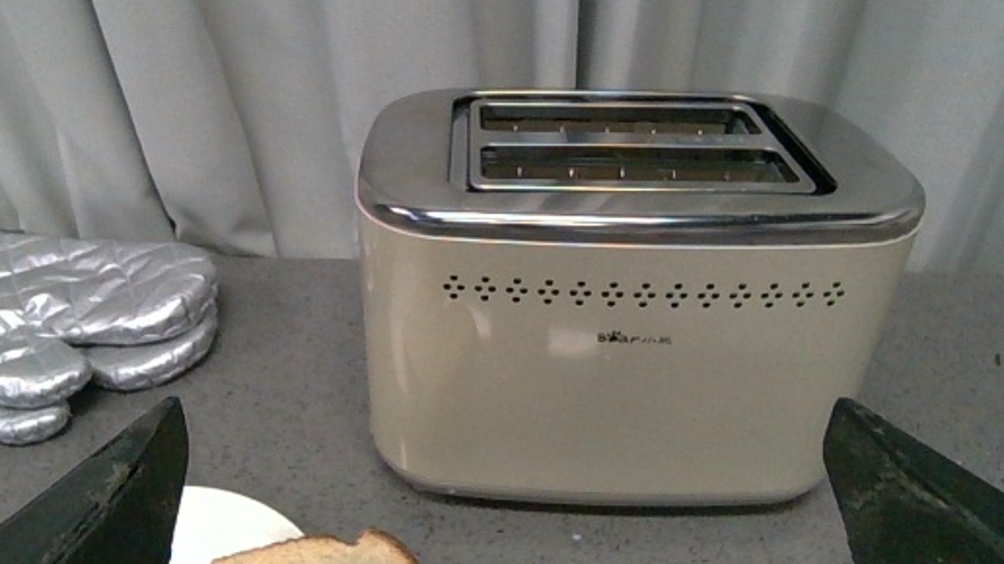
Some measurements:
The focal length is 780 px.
In the picture, is the plate located at column 220, row 522 further left or further right than the toaster located at column 627, row 292?
[A] right
[B] left
Answer: [B]
For grasp planning: is the width of the toaster located at column 627, row 292 less than 0.4 m?
[A] No
[B] Yes
Answer: [B]
Which way in the image, up or down, should the robot move the toaster located at column 627, row 292 to put it at the plate located at column 220, row 522?
[A] down
[B] up
Answer: [A]
